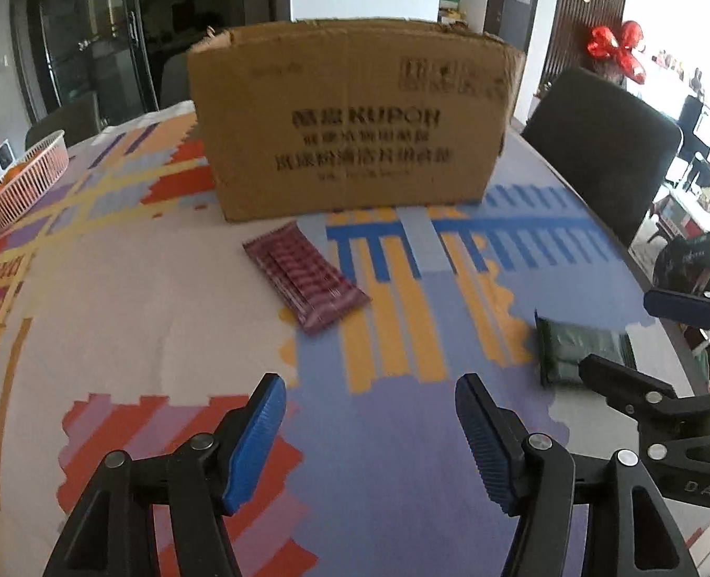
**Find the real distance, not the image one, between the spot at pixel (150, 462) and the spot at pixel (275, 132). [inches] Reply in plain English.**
Going straight from the spot at pixel (150, 462) to the spot at pixel (275, 132) covers 8.0 in.

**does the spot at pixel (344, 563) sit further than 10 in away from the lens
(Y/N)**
N

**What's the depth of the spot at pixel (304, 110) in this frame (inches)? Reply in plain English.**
From the viewpoint of this photo, the spot at pixel (304, 110) is 7.4 in away.

